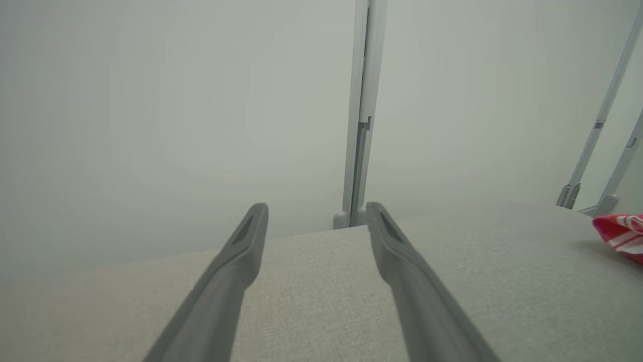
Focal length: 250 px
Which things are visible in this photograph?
The photograph shows two grey gripper fingers, a pale flat surface, pale panels with grey metal posts, and part of a red and white item.

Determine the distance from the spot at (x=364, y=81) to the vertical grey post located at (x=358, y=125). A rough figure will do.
About 109 mm.

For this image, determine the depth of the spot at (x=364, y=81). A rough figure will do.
It's about 606 mm away.

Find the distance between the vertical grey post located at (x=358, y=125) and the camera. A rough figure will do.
It's 649 mm away.

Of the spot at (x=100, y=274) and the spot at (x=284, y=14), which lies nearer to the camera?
The nearer one is the spot at (x=100, y=274).

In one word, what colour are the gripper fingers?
Grey

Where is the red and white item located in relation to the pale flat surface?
The red and white item is on the pale flat surface, toward its right side.

